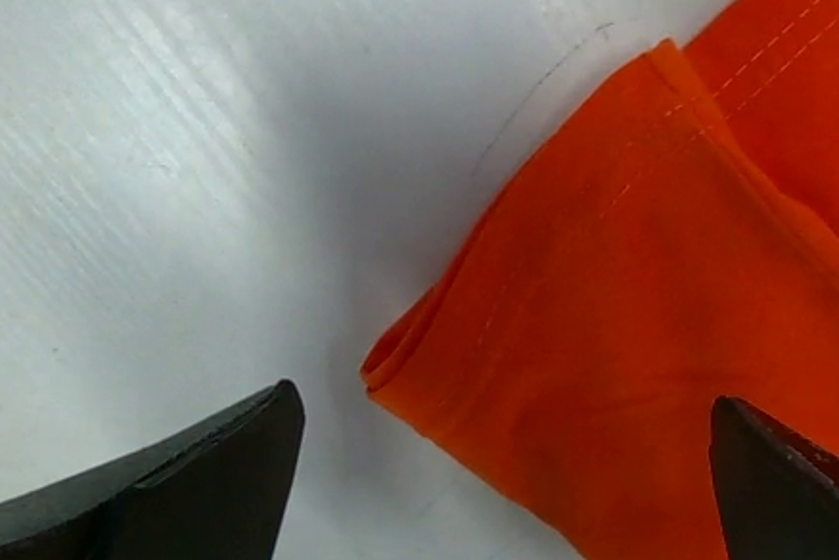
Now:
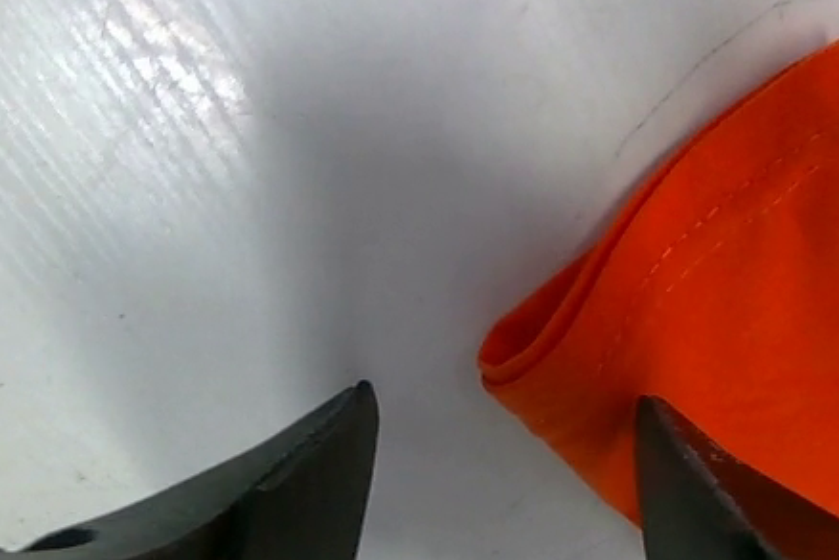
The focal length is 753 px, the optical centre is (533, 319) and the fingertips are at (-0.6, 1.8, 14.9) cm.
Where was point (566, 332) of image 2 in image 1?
[421, 341]
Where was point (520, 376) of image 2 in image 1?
[387, 382]
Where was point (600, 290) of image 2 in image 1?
[453, 301]
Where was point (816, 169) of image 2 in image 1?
[640, 175]
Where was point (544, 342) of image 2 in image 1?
[403, 351]
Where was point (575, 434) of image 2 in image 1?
[457, 433]
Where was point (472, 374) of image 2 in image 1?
[366, 382]
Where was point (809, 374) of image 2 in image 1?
[684, 369]
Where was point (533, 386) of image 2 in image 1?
[399, 389]
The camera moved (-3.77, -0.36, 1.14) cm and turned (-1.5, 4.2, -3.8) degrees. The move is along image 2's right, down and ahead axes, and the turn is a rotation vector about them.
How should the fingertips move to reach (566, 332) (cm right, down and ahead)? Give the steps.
In image 1: (421, 341)
Lens distortion: small
With the camera's turn undone = (421, 341) rotated by (1.5, -4.2, 3.8) degrees = (363, 312)
Parallax in x = 363 − 566 = -203 px
Pixels from centre = 363 − 533 = -170 px
Depth = (focal length × move right − pixels from centre × move ahead) / parallax = (753 × (-3.77) − (-170) × 1.14) / (-203) = (-2838.81 − (-193.8)) / (-203) = -2645.01 / (-203) = 13.0 cm
Right of the camera = (x − centre x) × depth / focal length = (566 − 533) × 13.0 / 753 = 0.6 cm
Down from the camera = (y − centre y) × depth / focal length = (332 − 319) × 13.0 / 753 = 0.2 cm
From the fingertips = (right, down, depth) − fingertips = (0.6, 0.2, 13.0) − (-0.6, 1.8, 14.9) = (1.2, -1.6, -1.9) cm
If I closed now, would that point be between the fingertips? no
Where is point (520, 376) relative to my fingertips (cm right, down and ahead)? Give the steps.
In image 1: (387, 382)
Lens distortion: small
With the camera's turn undone = (387, 382) rotated by (1.5, -4.2, 3.8) degrees = (326, 351)
Parallax in x = 326 − 520 = -194 px
Pixels from centre = 326 − 533 = -207 px
Depth = (focal length × move right − pixels from centre × move ahead) / parallax = (753 × (-3.77) − (-207) × 1.14) / (-194) = (-2838.81 − (-235.98)) / (-194) = -2602.83 / (-194) = 13.4 cm
Right of the camera = (x − centre x) × depth / focal length = (520 − 533) × 13.4 / 753 = -0.2 cm
Down from the camera = (y − centre y) × depth / focal length = (376 − 319) × 13.4 / 753 = 1.0 cm
From the fingertips = (right, down, depth) − fingertips = (-0.2, 1.0, 13.4) − (-0.6, 1.8, 14.9) = (0.4, -0.8, -1.5) cm
If I closed now, would that point be between the fingertips? maybe
